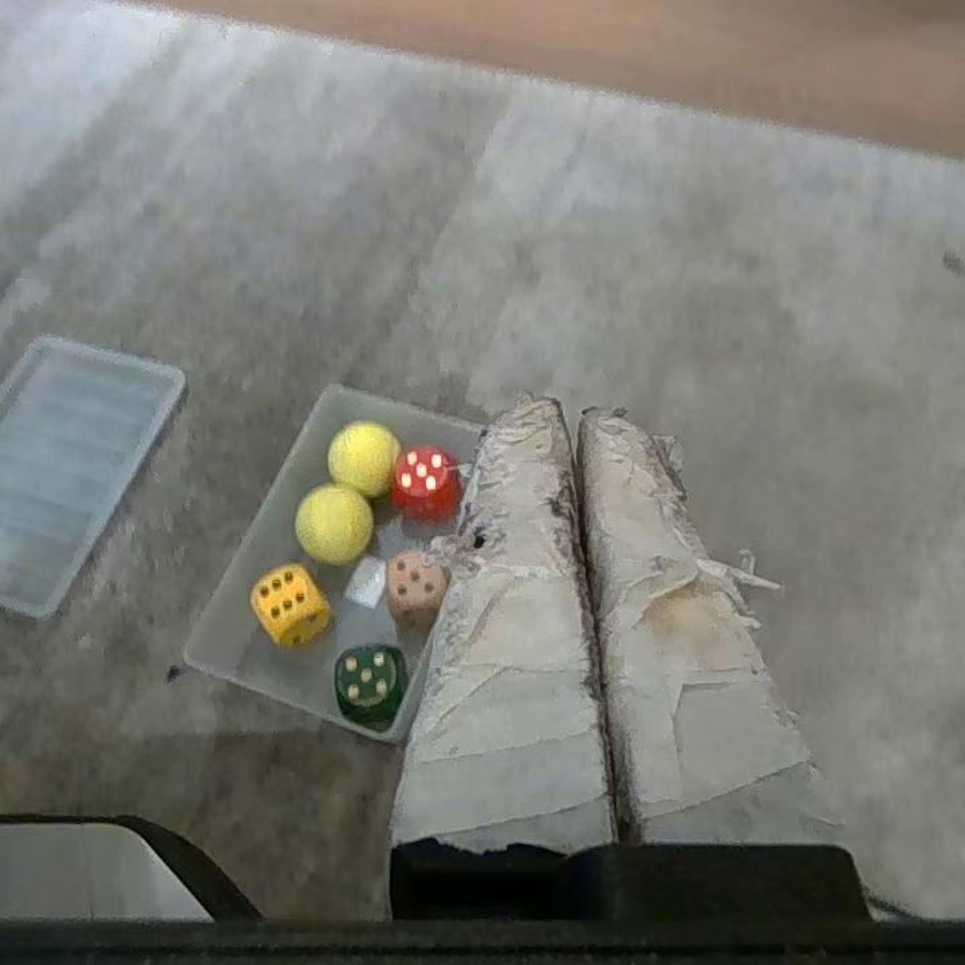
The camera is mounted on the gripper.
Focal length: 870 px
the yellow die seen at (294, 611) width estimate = 53 millimetres
